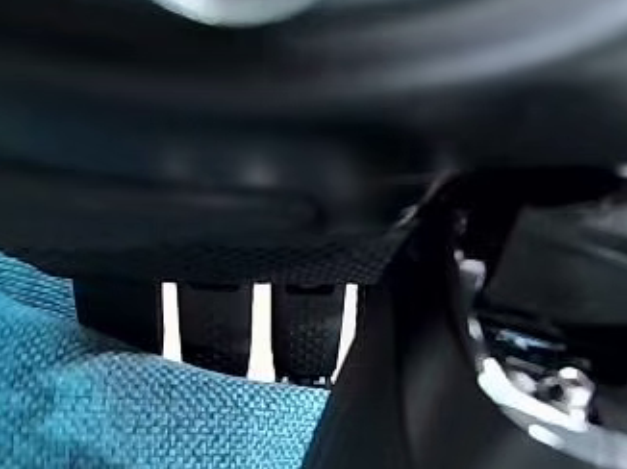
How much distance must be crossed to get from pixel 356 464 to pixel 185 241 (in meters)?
0.034

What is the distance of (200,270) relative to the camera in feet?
0.282

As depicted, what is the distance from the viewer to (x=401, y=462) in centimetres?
5.7

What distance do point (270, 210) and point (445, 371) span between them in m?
0.024

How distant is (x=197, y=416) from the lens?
93 mm

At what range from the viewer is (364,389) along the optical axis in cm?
6.3

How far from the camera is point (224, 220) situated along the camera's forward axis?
6.4cm

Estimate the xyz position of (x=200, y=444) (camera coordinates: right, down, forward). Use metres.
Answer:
(-0.018, 0.034, 0.090)

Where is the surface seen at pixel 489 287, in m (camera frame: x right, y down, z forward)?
(0.018, 0.006, 0.061)

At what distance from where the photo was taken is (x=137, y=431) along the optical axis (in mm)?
88

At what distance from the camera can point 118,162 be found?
0.188ft

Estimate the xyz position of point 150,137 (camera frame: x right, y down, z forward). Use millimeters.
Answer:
(-15, -9, 55)

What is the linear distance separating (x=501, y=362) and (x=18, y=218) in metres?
0.053

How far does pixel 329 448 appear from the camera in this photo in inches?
2.60

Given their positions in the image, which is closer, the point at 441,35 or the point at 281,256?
the point at 441,35

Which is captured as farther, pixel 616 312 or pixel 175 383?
pixel 175 383

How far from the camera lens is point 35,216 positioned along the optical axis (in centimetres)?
6.4

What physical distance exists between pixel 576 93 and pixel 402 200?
0.018 m

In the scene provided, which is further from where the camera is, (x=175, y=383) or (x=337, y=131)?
(x=175, y=383)
